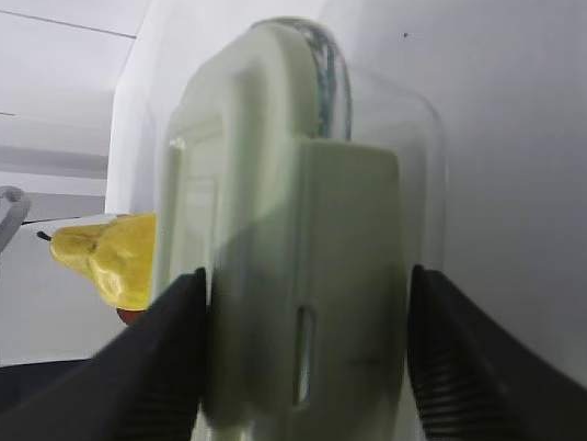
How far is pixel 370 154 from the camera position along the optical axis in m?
0.104

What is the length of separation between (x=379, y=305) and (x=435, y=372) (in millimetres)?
16

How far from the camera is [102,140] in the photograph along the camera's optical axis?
3.910 ft

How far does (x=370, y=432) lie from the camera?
108 mm

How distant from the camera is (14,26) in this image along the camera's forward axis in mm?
696

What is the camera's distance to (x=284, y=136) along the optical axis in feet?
0.332

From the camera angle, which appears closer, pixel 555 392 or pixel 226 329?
pixel 555 392

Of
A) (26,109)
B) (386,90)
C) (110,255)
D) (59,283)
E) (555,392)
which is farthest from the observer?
(26,109)

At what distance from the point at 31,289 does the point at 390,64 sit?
0.395m

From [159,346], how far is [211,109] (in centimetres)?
6.3

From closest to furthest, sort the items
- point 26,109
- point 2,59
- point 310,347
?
point 310,347 → point 2,59 → point 26,109

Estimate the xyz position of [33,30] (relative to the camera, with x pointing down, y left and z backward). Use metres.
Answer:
(-0.248, 0.338, -0.704)

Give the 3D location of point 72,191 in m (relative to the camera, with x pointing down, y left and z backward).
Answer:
(-0.076, 0.564, -1.402)

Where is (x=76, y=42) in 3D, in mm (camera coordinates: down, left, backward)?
(-245, 299, -742)

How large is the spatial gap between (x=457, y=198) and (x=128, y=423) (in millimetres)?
100

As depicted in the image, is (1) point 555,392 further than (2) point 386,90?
No

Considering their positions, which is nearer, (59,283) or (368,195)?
(368,195)

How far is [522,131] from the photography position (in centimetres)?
12.2

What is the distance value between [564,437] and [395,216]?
53 mm

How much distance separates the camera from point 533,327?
116 mm

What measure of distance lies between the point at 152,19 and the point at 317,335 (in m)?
0.601

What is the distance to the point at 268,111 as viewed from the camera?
0.351 ft

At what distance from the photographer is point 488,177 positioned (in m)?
0.131
